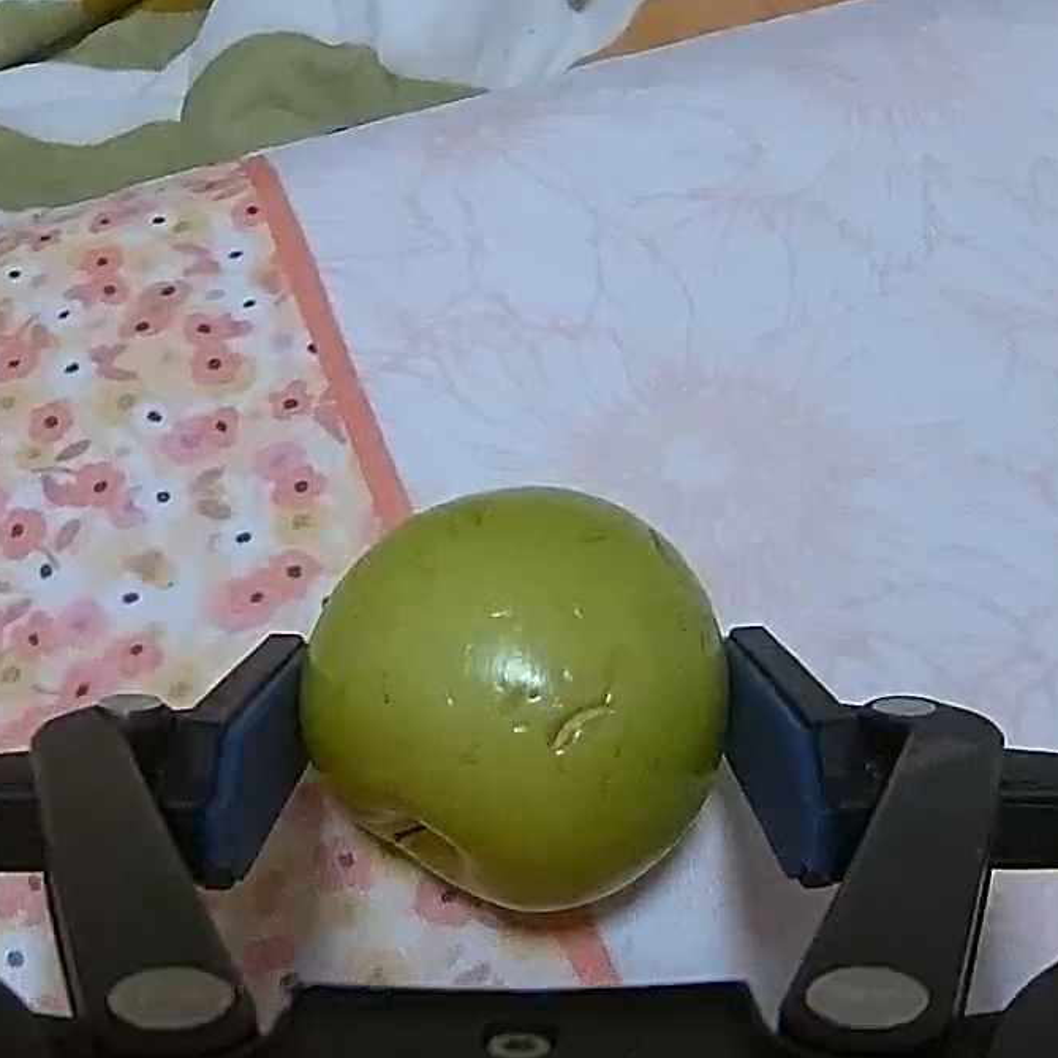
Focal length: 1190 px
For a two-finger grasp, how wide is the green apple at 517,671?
~49 mm
